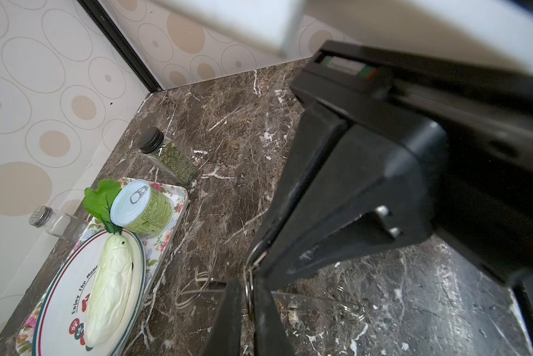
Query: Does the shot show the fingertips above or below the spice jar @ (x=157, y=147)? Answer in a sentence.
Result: In the shot, the fingertips are below the spice jar @ (x=157, y=147).
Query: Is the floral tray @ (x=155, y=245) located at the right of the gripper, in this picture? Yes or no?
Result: no
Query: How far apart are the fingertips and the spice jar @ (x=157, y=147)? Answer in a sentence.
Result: The gap between the jaw tips and the spice jar @ (x=157, y=147) is about 28.3 cm.
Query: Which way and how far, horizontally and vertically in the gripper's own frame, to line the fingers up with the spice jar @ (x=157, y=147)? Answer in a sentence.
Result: To center the spice jar @ (x=157, y=147) on the tool axis, the gripper moves 14.0 cm to the left and 2.6 cm down.
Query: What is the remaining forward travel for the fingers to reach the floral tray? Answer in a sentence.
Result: Looking down the gripper's axis, the fingertips are behind the floral tray by 19.1 cm.
